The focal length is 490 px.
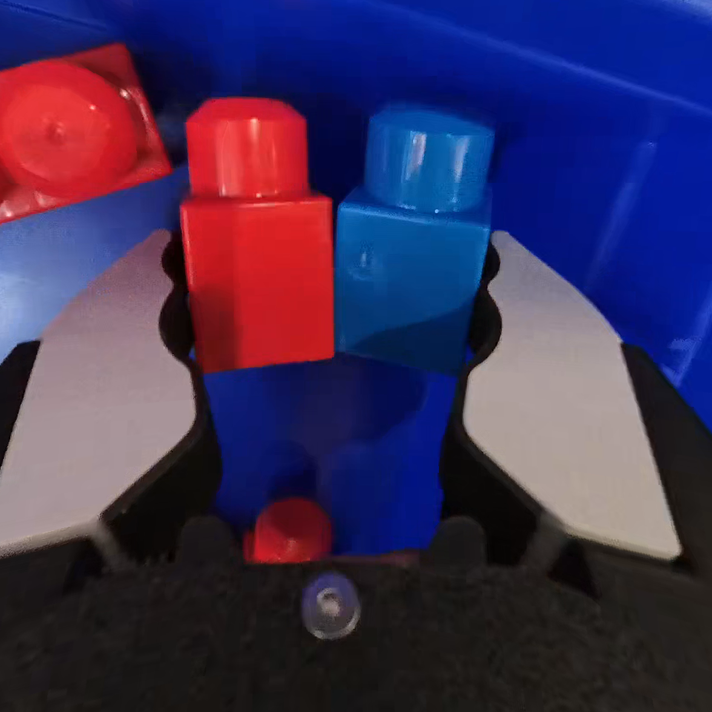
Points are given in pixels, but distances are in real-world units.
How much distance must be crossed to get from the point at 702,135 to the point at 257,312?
9.5cm

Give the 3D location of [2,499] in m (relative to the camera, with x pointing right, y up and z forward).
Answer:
(-0.045, -0.017, 0.065)

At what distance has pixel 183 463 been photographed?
71mm

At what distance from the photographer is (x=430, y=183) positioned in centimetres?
9.2

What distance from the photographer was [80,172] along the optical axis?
0.297ft

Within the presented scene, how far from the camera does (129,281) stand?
0.099 meters

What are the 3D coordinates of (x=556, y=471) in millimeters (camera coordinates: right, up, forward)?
(27, -15, 72)

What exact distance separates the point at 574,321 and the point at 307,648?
7.2 cm

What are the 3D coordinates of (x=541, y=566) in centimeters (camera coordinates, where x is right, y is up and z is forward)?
(2.4, -2.6, 7.0)

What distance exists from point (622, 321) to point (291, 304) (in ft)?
0.247

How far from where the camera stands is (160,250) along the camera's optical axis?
0.107 metres

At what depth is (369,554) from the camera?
21.9 centimetres

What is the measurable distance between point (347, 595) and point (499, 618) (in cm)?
1.5

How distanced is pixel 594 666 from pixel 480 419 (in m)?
0.032

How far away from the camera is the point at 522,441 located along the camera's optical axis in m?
0.075

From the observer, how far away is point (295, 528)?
177 millimetres

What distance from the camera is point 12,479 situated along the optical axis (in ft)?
0.219
